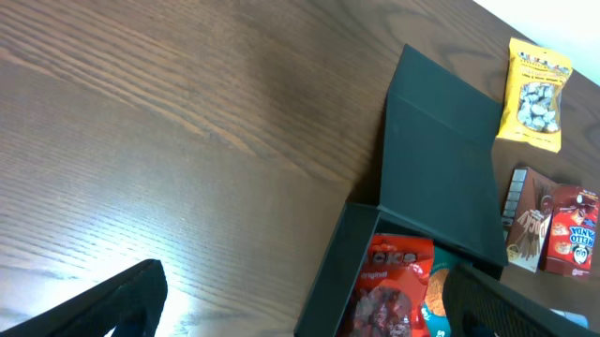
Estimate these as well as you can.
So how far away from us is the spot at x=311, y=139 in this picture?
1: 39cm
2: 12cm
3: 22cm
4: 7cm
1

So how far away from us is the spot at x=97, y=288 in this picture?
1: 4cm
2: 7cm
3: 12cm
2

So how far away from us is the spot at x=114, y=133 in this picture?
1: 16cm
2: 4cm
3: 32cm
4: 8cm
3

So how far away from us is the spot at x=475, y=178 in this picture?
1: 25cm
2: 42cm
2

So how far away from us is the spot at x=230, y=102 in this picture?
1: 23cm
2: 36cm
2

